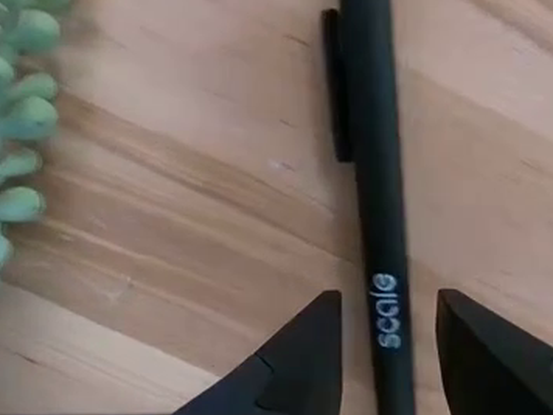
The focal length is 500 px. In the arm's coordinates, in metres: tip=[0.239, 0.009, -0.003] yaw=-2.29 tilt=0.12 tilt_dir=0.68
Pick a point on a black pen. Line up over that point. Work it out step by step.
Black pen: at (358, 24)
Where the gripper would land: (397, 309)
Error right in the picture ~ -0.010 m
Error up in the picture ~ 0.058 m
Picture right, in the arm's axes = (cos(yaw), sin(yaw)) = (cos(-2.29), sin(-2.29)) = (-0.659, -0.752)
Picture up, in the arm's axes = (-sin(yaw), cos(yaw)) = (0.752, -0.659)
Move = error right * picture right + error up * picture up = -0.010 * (-0.659, -0.752) + 0.058 * (0.752, -0.659) = (0.050, -0.031) m
New position = tip + move = (0.239, 0.009) + (0.050, -0.031) = (0.289, -0.022) m
Length of the move = sqrt(0.050**2 + (-0.031)**2) = 0.059 m
Lined up already (within 0.02 m)? 0.059 >= 0.02, so no
